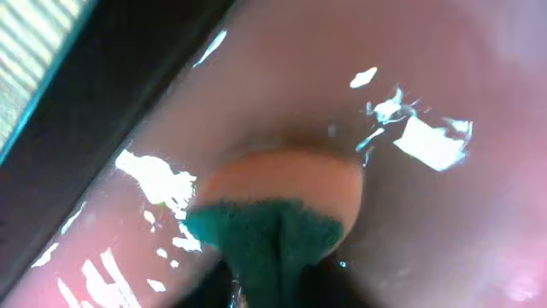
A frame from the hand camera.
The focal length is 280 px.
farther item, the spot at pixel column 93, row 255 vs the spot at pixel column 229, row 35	The spot at pixel column 93, row 255
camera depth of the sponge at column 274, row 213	7 centimeters
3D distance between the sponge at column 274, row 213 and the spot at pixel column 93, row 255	9 centimeters
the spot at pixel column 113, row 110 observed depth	7 centimeters
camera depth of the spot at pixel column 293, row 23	8 centimeters
